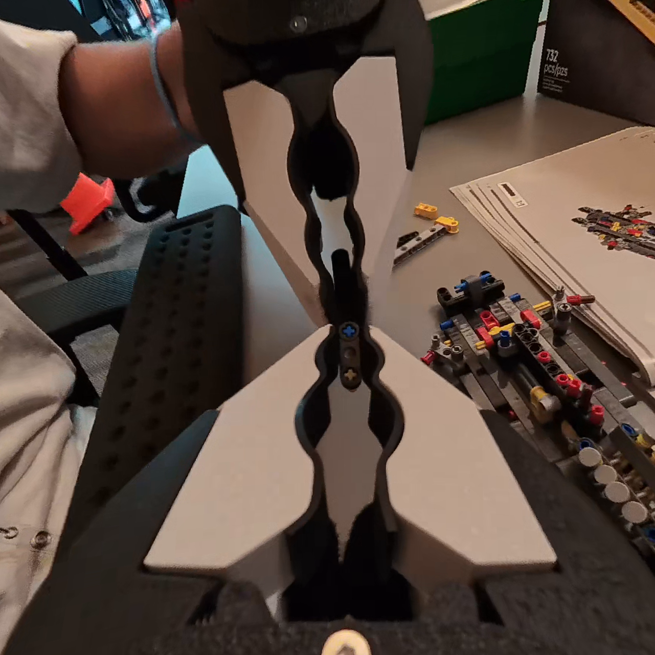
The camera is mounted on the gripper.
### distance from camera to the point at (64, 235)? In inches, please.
Close to 95.2in.

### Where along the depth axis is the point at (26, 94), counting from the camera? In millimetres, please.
Close to 336mm.

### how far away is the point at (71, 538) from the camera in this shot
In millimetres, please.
213mm.

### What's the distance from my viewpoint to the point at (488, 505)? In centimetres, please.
Its depth is about 6.8cm.

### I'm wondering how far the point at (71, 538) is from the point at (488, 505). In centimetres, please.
Roughly 23.1cm.

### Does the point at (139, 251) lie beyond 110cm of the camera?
Yes

